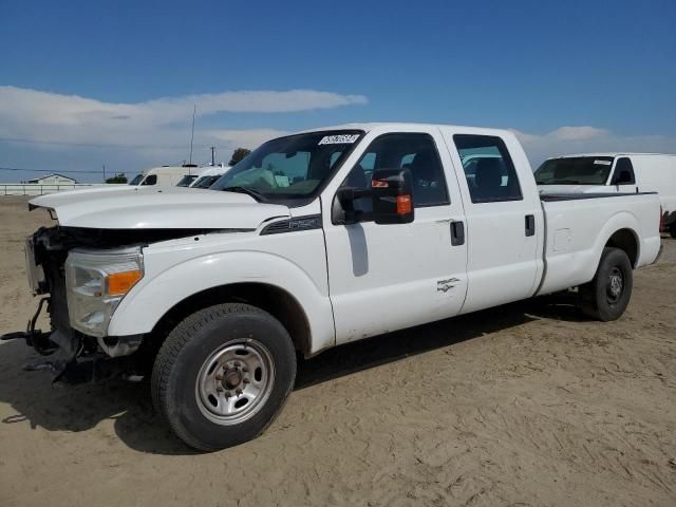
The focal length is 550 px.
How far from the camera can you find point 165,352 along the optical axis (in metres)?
2.98

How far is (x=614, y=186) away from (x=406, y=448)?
10.6 m

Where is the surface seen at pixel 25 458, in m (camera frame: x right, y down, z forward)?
(-1.80, 1.18, 3.16)

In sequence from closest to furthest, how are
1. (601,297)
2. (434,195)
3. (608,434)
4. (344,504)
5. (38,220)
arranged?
(344,504)
(608,434)
(434,195)
(601,297)
(38,220)

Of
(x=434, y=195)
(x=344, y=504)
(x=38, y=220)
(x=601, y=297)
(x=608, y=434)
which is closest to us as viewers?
(x=344, y=504)

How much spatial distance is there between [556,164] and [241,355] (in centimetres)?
1137

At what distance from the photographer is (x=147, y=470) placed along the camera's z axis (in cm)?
304

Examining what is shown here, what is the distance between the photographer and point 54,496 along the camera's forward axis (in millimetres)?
2811

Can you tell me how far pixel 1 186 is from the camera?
4975 cm

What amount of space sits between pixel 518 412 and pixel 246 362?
6.05ft

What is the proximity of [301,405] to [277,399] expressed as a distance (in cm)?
53

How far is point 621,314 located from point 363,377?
335cm

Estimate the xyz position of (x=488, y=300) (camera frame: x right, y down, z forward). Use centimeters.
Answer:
(124, 39, 452)

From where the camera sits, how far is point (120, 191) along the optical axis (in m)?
3.80

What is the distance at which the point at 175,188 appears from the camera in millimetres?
4125

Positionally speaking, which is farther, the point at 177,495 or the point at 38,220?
the point at 38,220

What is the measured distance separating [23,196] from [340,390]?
47.4 metres

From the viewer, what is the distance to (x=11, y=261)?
34.1 ft

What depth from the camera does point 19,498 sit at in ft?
9.18

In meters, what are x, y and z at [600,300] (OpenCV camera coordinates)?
(2.70, 0.48, 5.64)

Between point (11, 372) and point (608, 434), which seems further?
point (11, 372)

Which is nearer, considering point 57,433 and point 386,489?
point 386,489

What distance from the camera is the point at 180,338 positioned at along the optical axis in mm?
2994
